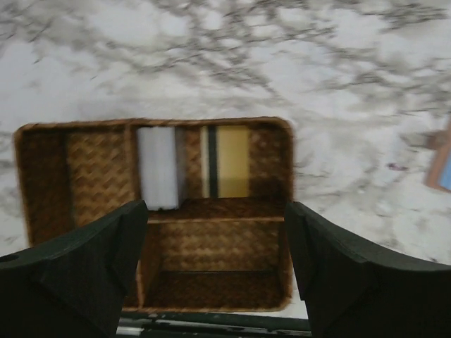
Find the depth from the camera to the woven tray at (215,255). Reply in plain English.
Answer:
The distance between the camera and the woven tray at (215,255) comes out to 34.4 centimetres.
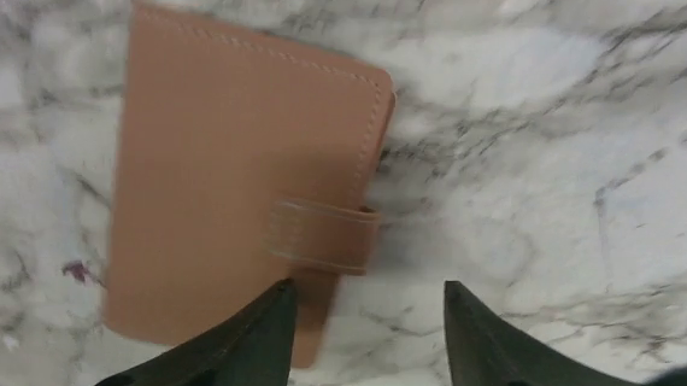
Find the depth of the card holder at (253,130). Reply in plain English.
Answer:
The distance between the camera and the card holder comes out to 13.8 centimetres.
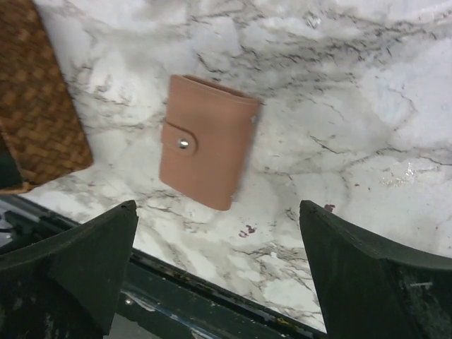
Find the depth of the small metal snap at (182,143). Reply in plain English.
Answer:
The distance between the camera and the small metal snap at (182,143) comes out to 24.1 centimetres.
